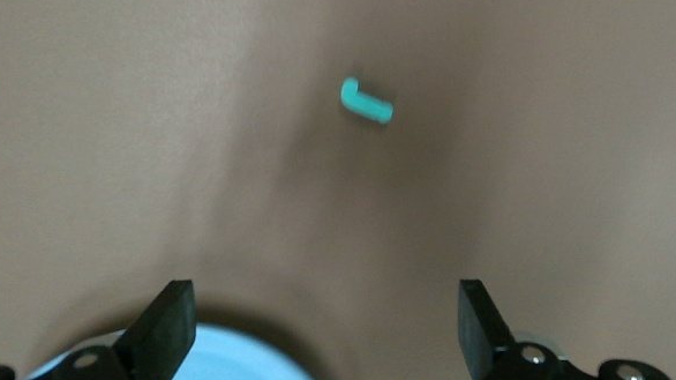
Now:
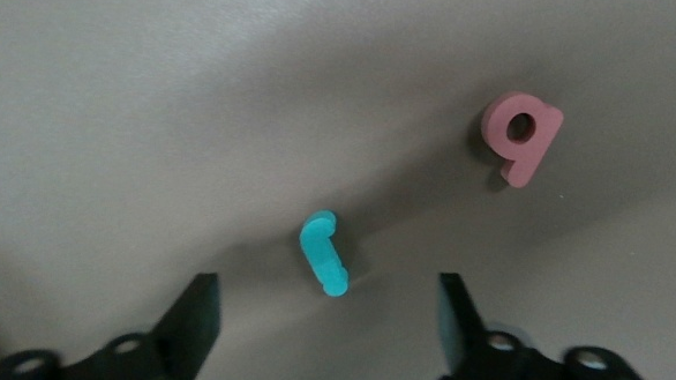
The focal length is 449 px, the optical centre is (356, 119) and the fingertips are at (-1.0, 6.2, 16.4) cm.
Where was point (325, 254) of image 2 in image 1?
[365, 102]
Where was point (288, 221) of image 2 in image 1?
[331, 101]
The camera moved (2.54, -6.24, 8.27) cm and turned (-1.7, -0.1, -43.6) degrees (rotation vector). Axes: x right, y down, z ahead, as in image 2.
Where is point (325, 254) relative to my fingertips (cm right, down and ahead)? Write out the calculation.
Match in image 1: (365, 102)
Lens distortion: small
With the camera's turn undone = (365, 102) rotated by (1.7, 0.1, 43.6) degrees = (380, 101)
Disparity in y = 101 - 254 = -153 px
Pixels from centre = 101 - 119 = -18 px
Depth = (focal length · move down - pixels from centre · move ahead) / disparity = (449 · (-6.24) - (-18) · 8.27) / (-153) = (-2801.76 - (-148.86)) / (-153) = -2652.9 / (-153) = 17.3 cm
Right of the camera = (x - centre x) · depth / focal length = (325 - 356) · 17.3 / 449 = -1.2 cm
Down from the camera = (y - centre y) · depth / focal length = (254 - 119) · 17.3 / 449 = 5.2 cm
Offset = (right, down, depth) - fingertips = (-1.2, 5.2, 17.3) - (-1.0, 6.2, 16.4) = (-0.2, -1.0, 0.9) cm
Would closing now pinch that exact spot? maybe
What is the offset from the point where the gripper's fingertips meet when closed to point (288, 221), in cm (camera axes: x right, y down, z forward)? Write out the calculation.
Match in image 1: (331, 101)
Lens distortion: small
With the camera's turn undone = (331, 101) rotated by (1.7, 0.1, 43.6) degrees = (356, 77)
Disparity in y = 77 - 221 = -144 px
Pixels from centre = 77 - 119 = -42 px
Depth = (focal length · move down - pixels from centre · move ahead) / disparity = (449 · (-6.24) - (-42) · 8.27) / (-144) = (-2801.76 - (-347.34)) / (-144) = -2454.42 / (-144) = 17.0 cm
Right of the camera = (x - centre x) · depth / focal length = (288 - 356) · 17.0 / 449 = -2.6 cm
Down from the camera = (y - centre y) · depth / focal length = (221 - 119) · 17.0 / 449 = 3.9 cm
Offset = (right, down, depth) - fingertips = (-2.6, 3.9, 17.0) - (-1.0, 6.2, 16.4) = (-1.6, -2.3, 0.6) cm
Would closing now pinch that exact spot? no
